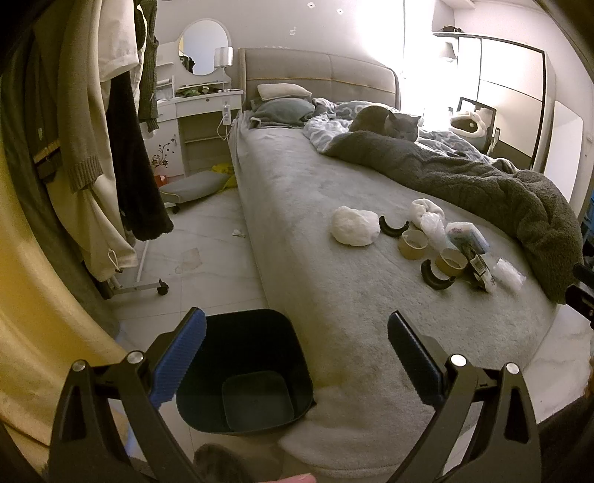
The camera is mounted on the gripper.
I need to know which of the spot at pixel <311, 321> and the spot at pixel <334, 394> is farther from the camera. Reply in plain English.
I'd go with the spot at pixel <311, 321>.
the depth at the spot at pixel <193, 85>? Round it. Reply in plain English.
Around 1.30 meters.
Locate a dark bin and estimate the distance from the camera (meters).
<245, 368>, 0.52 meters
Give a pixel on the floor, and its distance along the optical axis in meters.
<208, 275>, 0.85 meters
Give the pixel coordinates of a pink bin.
I can't tell, because I don't see any pink bin.
